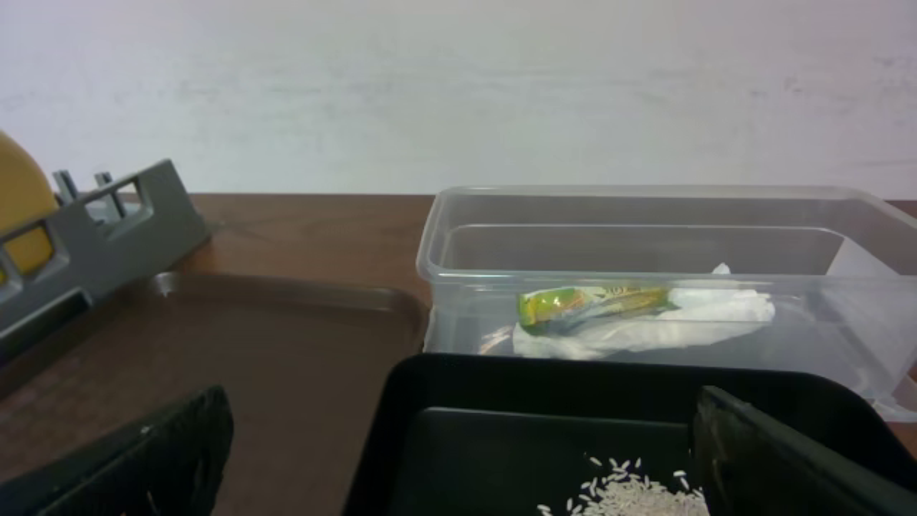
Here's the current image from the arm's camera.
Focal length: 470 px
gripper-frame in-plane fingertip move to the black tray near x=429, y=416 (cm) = 2 to the left and 15 down
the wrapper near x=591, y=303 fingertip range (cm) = 26
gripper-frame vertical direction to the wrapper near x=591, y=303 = down
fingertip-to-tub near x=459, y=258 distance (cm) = 30
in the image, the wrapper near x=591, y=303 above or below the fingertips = above
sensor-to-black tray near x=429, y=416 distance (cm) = 30
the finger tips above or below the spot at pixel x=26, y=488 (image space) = above
